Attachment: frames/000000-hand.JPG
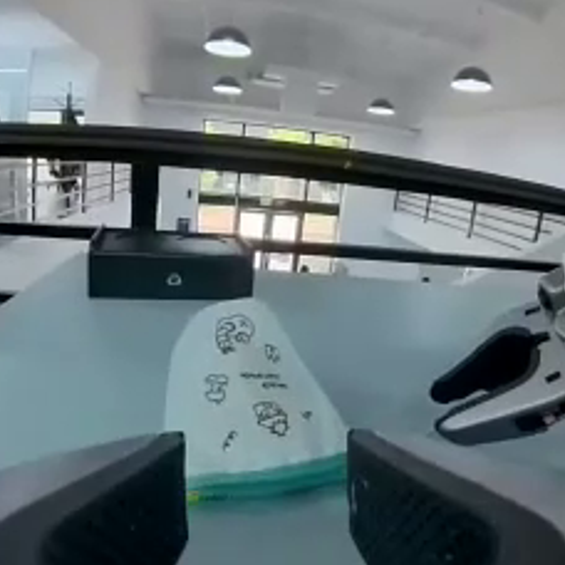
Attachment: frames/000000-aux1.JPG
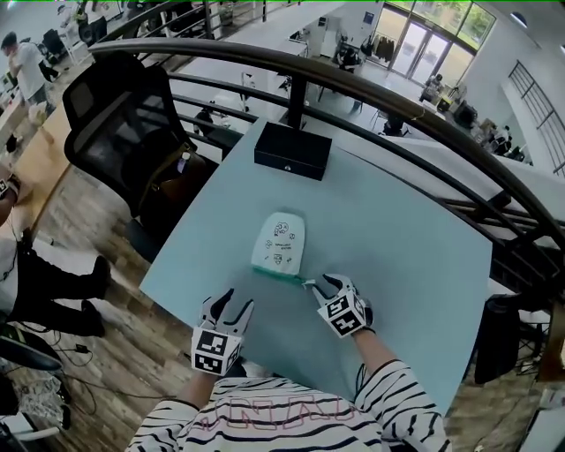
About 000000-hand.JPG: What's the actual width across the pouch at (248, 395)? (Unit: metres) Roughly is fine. I'd put it at 0.14 m.
